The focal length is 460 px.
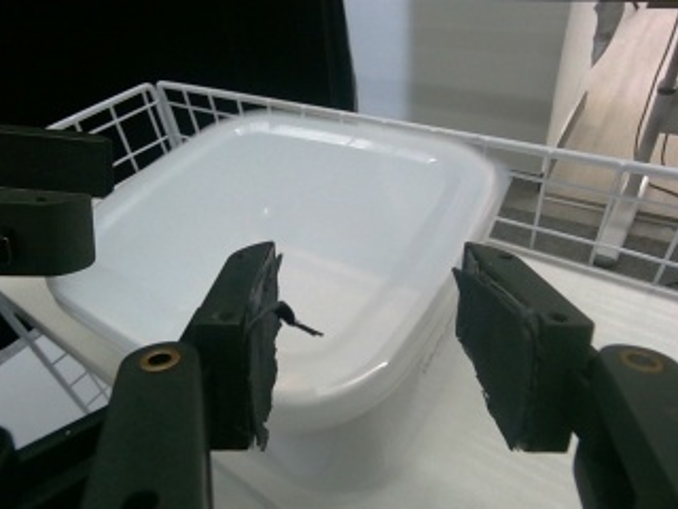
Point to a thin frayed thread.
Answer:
[287, 314]

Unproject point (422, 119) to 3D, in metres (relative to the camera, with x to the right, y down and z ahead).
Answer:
(0.317, -0.511, 1.752)

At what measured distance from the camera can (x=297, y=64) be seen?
1315 millimetres

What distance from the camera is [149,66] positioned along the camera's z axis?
1137mm

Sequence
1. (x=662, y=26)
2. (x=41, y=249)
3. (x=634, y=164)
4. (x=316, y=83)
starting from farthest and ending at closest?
1. (x=662, y=26)
2. (x=316, y=83)
3. (x=634, y=164)
4. (x=41, y=249)

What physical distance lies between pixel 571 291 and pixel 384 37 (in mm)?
1632

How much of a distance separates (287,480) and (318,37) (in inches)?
50.93

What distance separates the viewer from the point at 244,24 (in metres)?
1.276

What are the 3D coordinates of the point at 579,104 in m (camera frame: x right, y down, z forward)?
(1.008, -0.627, 1.940)

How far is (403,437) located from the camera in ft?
0.494

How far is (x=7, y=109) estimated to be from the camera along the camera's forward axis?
935 mm

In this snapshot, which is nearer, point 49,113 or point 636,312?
point 636,312

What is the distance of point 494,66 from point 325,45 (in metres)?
0.588

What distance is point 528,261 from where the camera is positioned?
211 mm

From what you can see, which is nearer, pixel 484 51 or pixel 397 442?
pixel 397 442

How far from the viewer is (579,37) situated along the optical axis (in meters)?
1.496

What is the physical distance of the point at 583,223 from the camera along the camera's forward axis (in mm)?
1520

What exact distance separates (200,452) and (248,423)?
2.2 cm
